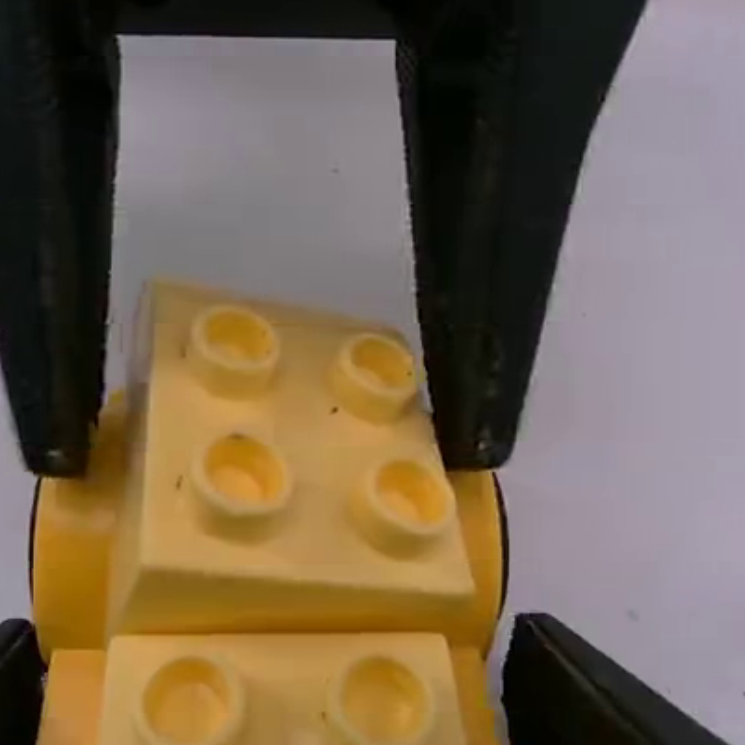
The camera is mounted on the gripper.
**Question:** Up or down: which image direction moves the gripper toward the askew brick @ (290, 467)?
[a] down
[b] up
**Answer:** [b] up

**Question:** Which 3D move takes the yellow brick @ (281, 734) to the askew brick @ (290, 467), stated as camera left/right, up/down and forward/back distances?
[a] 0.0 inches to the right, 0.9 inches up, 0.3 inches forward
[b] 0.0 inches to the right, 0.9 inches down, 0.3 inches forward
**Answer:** [a] 0.0 inches to the right, 0.9 inches up, 0.3 inches forward

